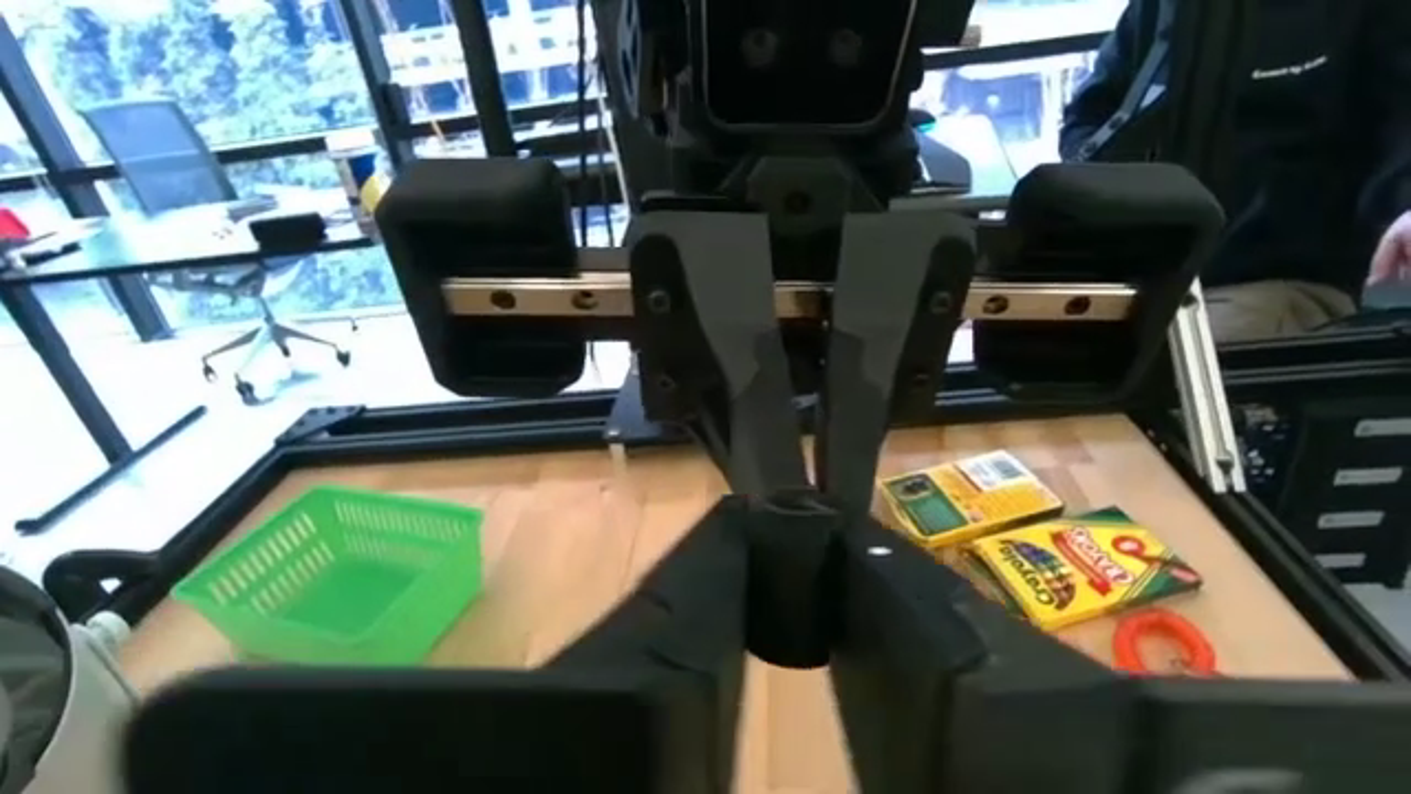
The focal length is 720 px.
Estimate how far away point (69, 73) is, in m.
3.064
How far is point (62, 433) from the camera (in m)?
2.756
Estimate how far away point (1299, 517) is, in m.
0.571
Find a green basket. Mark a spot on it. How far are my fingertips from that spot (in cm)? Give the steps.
Where the fingertips would meet: pixel (778, 529), depth ≈ 11.0 cm
Green basket: pixel (340, 587), depth ≈ 48.4 cm
Ahead = object depth - fingertip depth = 48.4 - 11.0 = 37.4 cm
Right of the fingertips ≈ -26.4 cm
Down from the fingertips ≈ 10.6 cm
Distance = sqrt(ahead^2 + right^2 + down^2) = sqrt(37.4^2 + (-26.4)^2 + 10.6^2) = 47.0 cm
